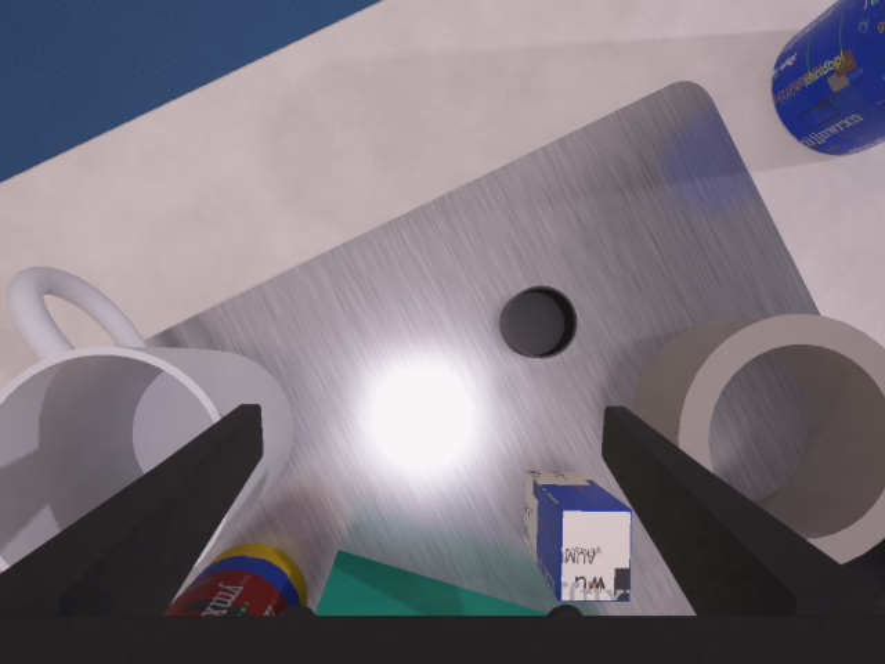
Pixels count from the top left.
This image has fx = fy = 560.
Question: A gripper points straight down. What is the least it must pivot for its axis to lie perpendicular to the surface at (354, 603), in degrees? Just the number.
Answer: 90

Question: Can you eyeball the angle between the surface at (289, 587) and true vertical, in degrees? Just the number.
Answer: 0

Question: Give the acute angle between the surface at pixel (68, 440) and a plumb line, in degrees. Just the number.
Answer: 1

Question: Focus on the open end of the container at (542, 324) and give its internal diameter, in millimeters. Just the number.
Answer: 30

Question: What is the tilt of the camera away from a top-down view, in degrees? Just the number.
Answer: 4

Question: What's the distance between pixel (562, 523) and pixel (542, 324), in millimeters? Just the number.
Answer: 95

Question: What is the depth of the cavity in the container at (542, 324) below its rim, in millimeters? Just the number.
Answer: 16

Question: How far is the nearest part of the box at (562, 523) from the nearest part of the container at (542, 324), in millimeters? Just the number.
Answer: 53

